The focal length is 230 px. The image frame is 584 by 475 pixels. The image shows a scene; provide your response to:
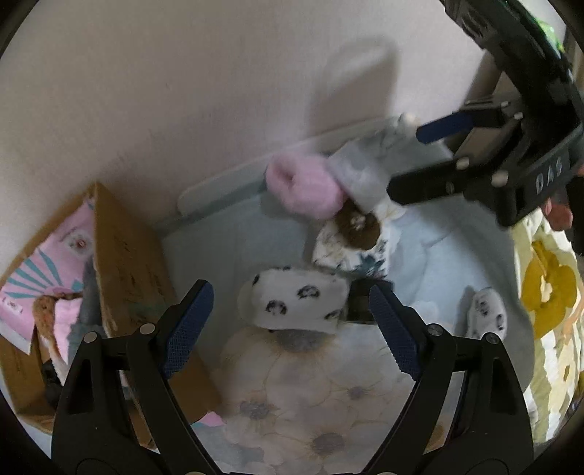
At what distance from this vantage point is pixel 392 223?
8.63 inches

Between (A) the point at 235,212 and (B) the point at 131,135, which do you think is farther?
(A) the point at 235,212

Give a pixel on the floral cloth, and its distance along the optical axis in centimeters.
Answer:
(311, 395), 15.4 centimeters

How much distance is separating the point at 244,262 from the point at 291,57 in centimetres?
19.0

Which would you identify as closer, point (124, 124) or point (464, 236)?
point (124, 124)

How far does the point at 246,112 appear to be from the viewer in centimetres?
17.1

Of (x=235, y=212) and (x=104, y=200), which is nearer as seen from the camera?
(x=104, y=200)

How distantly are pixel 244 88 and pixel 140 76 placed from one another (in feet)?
0.28

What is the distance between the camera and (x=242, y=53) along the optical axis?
0.401ft

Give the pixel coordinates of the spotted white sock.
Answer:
(296, 302)

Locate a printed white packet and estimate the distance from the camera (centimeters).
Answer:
(350,253), 19.7 centimeters

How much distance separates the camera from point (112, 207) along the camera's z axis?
0.14 metres

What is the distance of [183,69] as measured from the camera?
0.11m

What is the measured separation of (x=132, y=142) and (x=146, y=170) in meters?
0.03

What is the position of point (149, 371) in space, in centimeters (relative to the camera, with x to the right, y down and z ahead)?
(-4.5, 4.3, 5.1)

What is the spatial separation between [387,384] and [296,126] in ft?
0.86

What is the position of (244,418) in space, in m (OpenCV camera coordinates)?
(-0.040, 0.156, 0.143)

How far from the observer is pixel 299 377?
0.16 meters

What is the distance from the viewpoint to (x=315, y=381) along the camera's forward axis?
6.27 inches

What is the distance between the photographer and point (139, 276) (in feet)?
0.45
